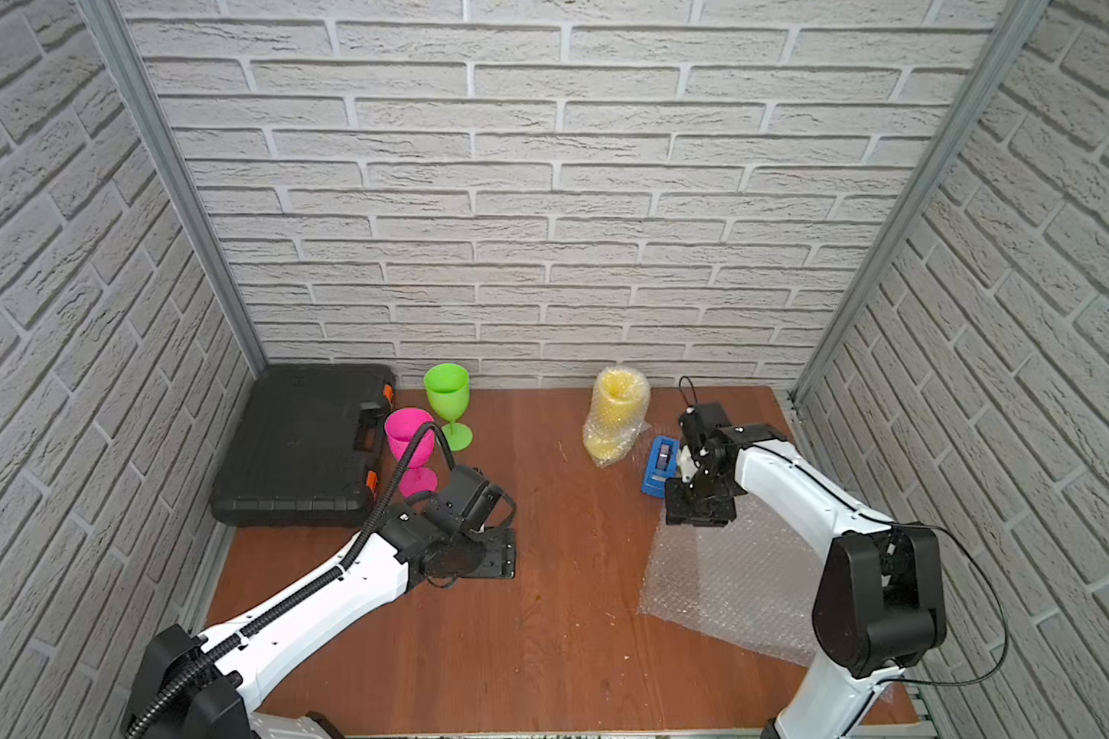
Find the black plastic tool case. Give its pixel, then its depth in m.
(305, 446), 1.039 m
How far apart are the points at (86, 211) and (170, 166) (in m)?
0.204
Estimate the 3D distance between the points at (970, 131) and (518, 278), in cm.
71.8
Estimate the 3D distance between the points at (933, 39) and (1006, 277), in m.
0.339
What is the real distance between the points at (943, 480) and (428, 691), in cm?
85.4
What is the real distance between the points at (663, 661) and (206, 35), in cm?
111.7
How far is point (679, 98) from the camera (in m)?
0.811
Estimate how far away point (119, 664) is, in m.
0.794
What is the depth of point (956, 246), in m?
0.839
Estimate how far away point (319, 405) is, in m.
1.113
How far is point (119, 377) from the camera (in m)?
0.772
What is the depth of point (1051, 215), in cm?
68.6
